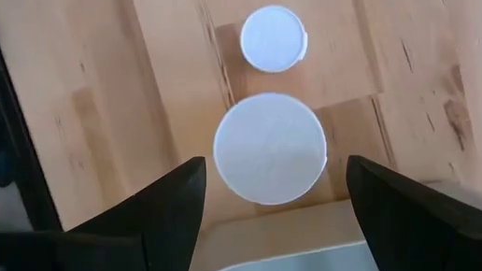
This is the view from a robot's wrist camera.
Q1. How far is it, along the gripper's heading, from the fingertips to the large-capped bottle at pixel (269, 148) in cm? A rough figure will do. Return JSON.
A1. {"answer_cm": 1}

